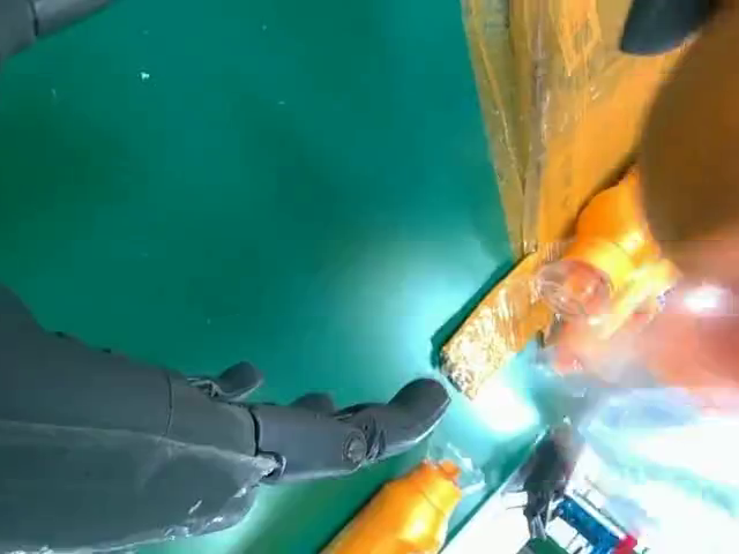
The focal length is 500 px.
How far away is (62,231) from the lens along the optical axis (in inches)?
7.26

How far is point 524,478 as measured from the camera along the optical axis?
79.7 centimetres

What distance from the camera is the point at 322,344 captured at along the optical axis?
32.7 centimetres

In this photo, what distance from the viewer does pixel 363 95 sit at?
0.821 feet

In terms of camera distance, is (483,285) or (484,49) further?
(483,285)

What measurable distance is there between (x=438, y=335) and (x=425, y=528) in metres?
0.177

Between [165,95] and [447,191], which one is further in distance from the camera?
[447,191]

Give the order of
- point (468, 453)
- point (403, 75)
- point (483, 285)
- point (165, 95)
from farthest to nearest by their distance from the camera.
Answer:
point (468, 453) → point (483, 285) → point (403, 75) → point (165, 95)

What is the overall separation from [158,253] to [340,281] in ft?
0.391

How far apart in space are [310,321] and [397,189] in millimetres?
96

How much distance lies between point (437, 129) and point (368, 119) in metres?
0.055

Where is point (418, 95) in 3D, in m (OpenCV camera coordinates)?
(0.026, -0.099, 0.275)

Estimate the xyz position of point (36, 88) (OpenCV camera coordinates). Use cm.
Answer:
(-11.2, -6.4, 15.8)

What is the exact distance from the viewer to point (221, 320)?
0.260m

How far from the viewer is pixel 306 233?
0.270m

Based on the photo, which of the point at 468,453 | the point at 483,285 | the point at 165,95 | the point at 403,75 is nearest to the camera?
the point at 165,95

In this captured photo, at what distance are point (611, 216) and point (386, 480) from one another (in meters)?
0.315

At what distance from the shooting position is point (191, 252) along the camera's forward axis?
228 millimetres

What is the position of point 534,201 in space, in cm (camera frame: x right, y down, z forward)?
(12.8, -5.9, 40.5)

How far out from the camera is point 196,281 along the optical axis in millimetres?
238

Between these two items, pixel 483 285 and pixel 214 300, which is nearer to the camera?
pixel 214 300

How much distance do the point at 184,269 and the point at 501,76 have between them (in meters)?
0.216

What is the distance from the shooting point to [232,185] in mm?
225
